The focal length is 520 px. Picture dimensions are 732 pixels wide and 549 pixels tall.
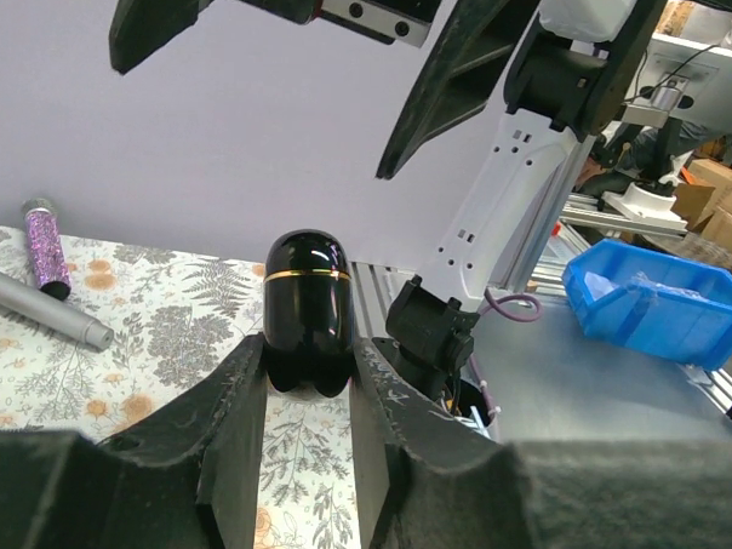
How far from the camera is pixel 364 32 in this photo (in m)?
0.217

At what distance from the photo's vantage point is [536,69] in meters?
0.479

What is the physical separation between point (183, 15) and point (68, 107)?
0.638 meters

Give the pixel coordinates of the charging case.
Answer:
(308, 299)

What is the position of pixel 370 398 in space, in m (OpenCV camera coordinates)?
(0.001, 0.023, 0.099)

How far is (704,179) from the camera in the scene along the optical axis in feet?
11.789

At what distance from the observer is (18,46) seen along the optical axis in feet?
2.119

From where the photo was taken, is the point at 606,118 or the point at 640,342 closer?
the point at 606,118

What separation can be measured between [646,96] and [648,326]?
0.446 m

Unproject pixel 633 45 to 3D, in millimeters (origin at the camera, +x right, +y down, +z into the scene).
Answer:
(217, -187, 449)

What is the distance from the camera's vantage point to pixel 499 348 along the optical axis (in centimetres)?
76.3

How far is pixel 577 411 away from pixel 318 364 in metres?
0.641

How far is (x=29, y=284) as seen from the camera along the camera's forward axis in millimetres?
627

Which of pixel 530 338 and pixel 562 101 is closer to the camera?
pixel 562 101

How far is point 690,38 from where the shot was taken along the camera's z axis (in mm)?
1221

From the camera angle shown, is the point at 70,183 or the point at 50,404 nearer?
the point at 50,404

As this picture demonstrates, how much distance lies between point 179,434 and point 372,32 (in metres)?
0.189

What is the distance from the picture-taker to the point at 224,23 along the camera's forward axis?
26.52 inches
